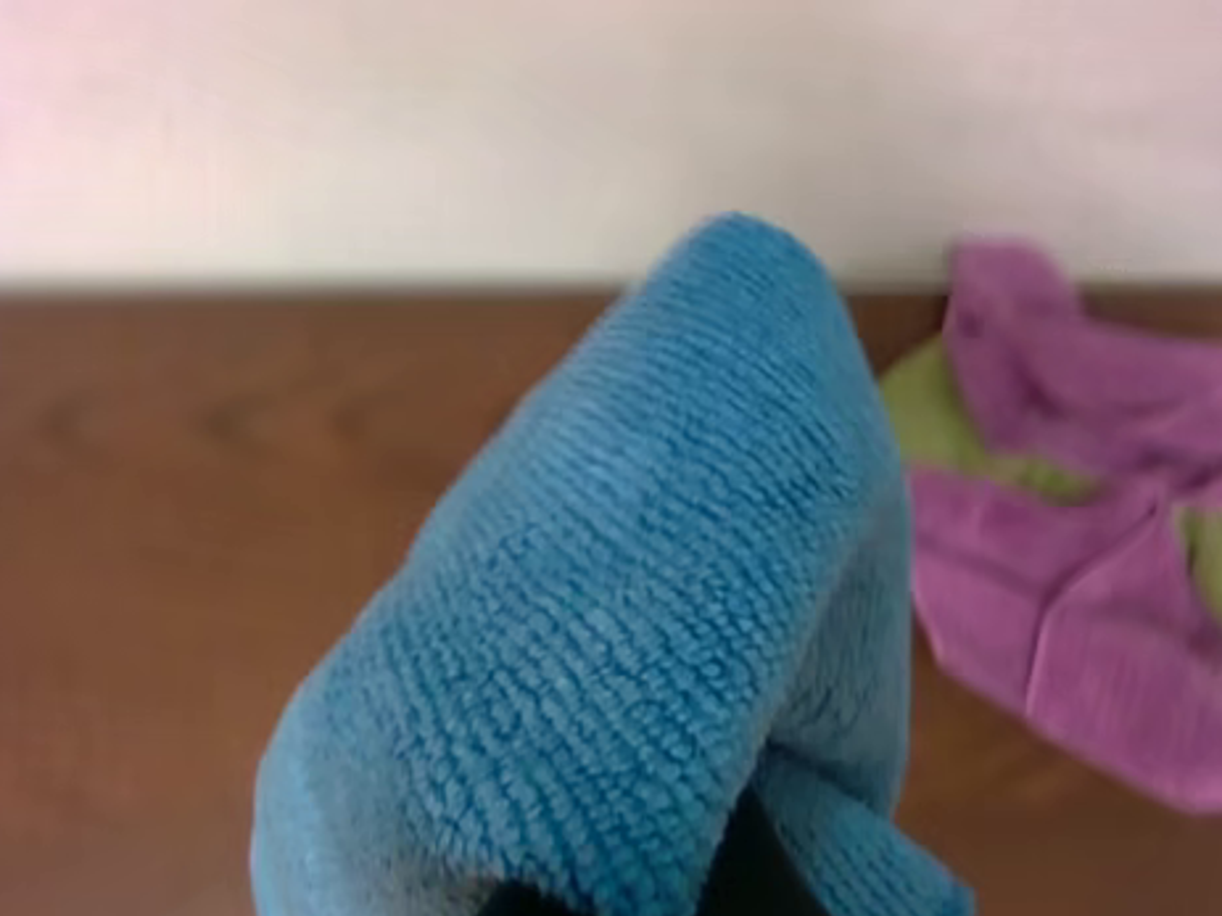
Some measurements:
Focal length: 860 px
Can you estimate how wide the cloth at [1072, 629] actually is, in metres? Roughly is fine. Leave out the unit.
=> 0.13
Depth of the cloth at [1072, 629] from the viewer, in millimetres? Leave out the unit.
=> 488
